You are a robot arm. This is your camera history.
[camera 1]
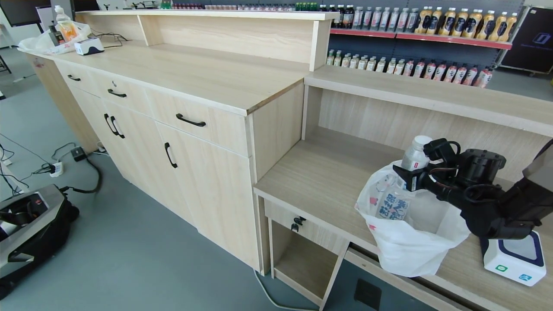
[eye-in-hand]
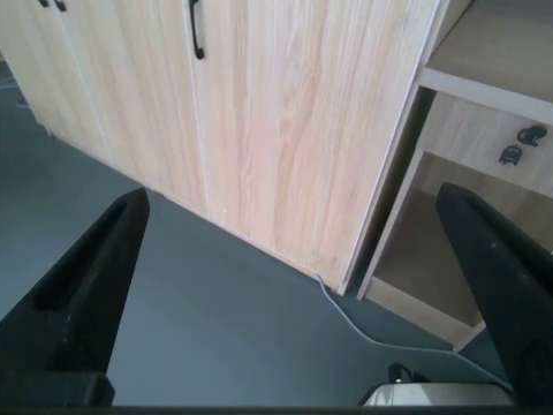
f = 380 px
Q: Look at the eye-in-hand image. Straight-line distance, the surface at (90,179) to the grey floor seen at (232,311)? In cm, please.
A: Roughly 71.0cm.
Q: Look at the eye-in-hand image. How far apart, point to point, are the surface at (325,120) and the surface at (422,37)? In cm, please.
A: 21.7cm
